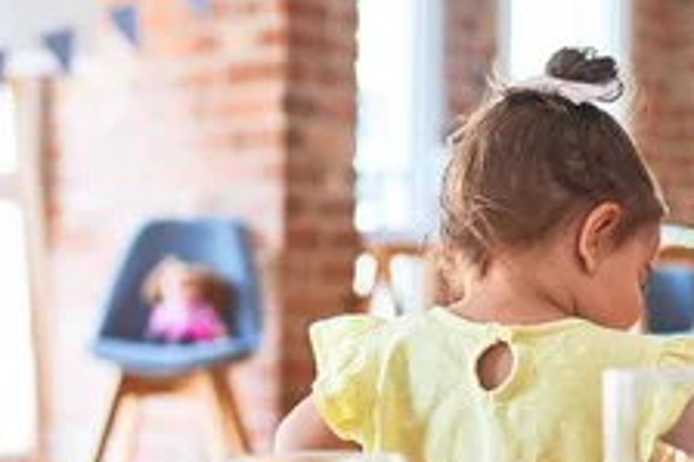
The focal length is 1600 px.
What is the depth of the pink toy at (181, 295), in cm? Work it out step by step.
Edge pixels: (174, 257), (174, 344)
True size ≈ 22.5 cm
Apparent size = 344 - 257 = 87 px
Depth = focal length · true size / apparent size = 1600 · 22.5 / 87 = 413.8 cm
